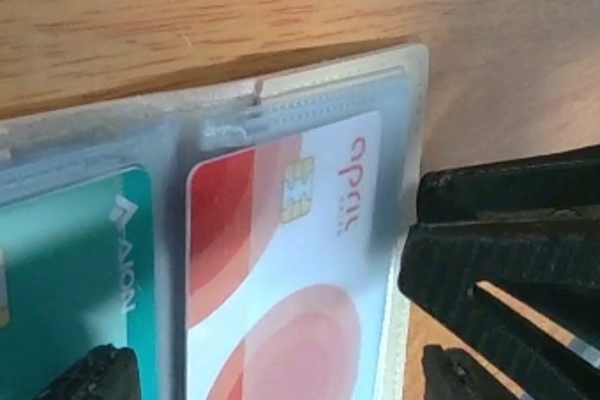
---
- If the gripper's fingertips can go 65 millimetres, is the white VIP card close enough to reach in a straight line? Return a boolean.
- true
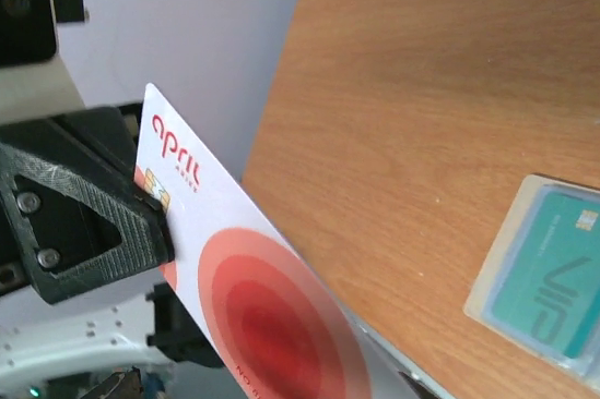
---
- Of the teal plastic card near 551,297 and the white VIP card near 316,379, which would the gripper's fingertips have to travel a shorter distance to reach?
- the white VIP card
